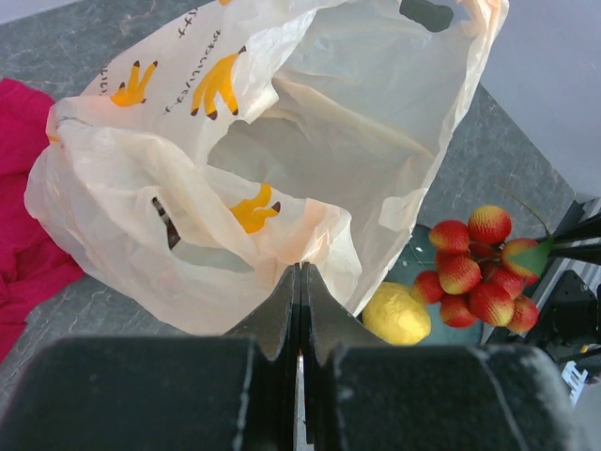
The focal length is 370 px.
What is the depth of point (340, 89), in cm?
36.0
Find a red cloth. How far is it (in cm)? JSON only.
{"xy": [36, 270], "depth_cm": 35.0}
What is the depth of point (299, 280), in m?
0.127
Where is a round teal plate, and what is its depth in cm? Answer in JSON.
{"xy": [416, 258], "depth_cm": 50.9}
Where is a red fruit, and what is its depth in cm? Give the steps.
Position in the image: (449, 237)
Opposite edges: (429, 237), (469, 237)
Size in the image = 469 - 429 = 40 px
True size ≈ 3.7 cm
Distance from the camera = focal length × true size / size in the image = 370 × 3.7 / 40 = 34.2 cm
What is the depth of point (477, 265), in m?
0.350
